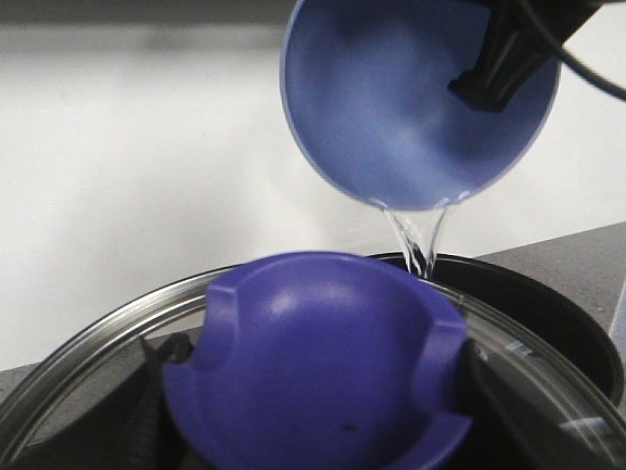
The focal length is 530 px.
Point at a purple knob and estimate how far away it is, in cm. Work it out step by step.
Location: (318, 377)
Edge pixels: (163, 377), (454, 377)
Apparent size = 454 − 163 = 291 px
Actual size ≈ 5.6 cm
Depth = focal length × actual size ÷ apparent size = 530 × 5.6 ÷ 291 = 10.2 cm
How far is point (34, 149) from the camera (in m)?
0.405
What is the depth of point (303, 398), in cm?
10.7
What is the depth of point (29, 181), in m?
0.412
